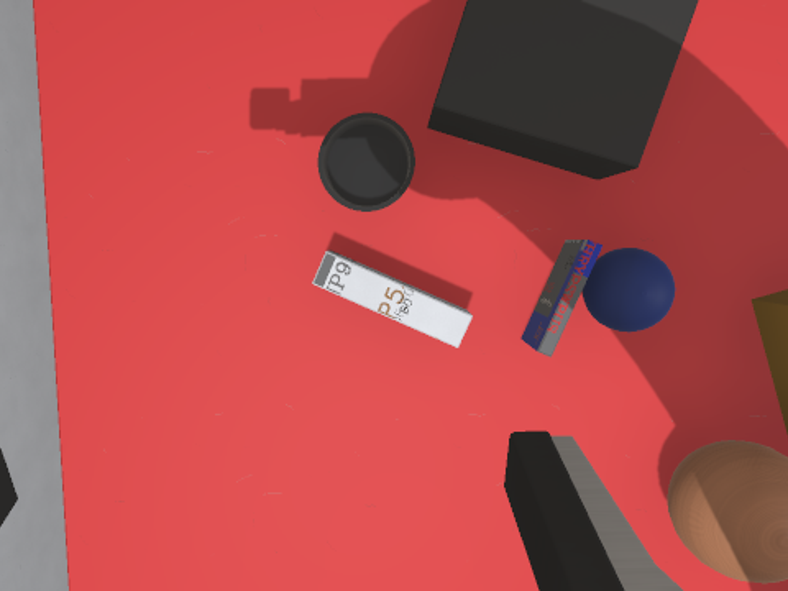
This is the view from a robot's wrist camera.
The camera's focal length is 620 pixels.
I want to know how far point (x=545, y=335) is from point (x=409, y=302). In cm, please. 6.8 centimeters
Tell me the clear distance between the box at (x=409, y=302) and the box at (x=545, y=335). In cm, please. 3.3 centimeters
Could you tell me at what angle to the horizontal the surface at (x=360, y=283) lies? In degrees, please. 0 deg
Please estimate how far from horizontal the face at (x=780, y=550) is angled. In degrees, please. 9 deg
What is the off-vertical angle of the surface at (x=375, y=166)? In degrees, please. 90 deg
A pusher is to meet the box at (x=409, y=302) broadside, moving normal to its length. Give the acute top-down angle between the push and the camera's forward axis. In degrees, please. 24 deg
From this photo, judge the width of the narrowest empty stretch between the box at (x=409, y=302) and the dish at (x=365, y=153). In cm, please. 2.5 centimeters
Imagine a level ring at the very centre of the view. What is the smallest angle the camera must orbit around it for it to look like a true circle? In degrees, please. 5 deg
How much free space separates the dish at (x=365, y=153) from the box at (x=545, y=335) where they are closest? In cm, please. 8.9 centimeters
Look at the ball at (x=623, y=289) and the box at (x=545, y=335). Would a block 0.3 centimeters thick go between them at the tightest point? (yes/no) yes
